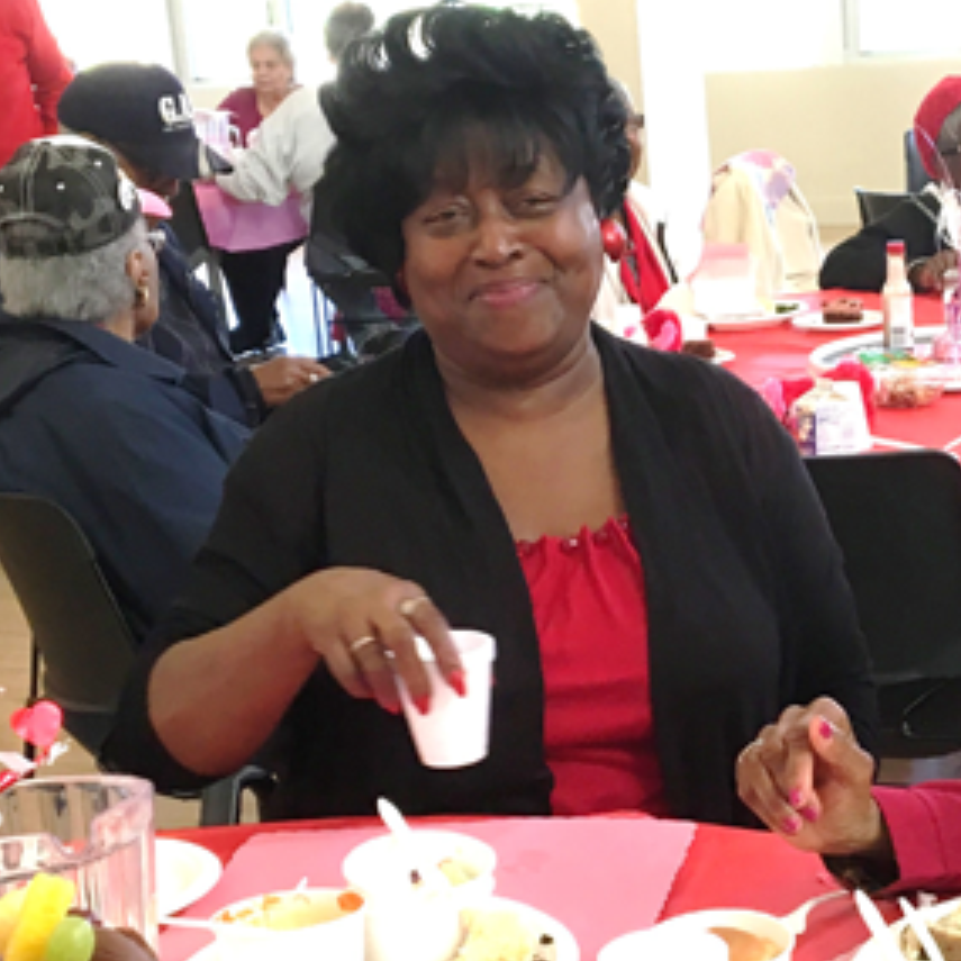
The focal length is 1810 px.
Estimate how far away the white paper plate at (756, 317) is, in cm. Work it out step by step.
Edge pixels: (709, 327), (798, 309)
True size ≈ 21.9 cm
Size in pixels = √((798 - 709)² + (327 - 309)²) = 91 px
Depth = focal length · true size / size in pixels = 1810 · 21.9 / 91 = 435.6 cm
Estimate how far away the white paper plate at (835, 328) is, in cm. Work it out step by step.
Edge pixels: (789, 321), (880, 323)
True size ≈ 21.1 cm
Size in pixels = √((880 - 789)² + (323 - 321)²) = 91 px
Depth = focal length · true size / size in pixels = 1810 · 21.1 / 91 = 419.7 cm
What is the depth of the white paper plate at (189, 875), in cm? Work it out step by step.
Edge pixels: (161, 837), (161, 923)
True size ≈ 7.5 cm
Size in pixels = 923 - 837 = 86 px
Depth = focal length · true size / size in pixels = 1810 · 7.5 / 86 = 157.8 cm
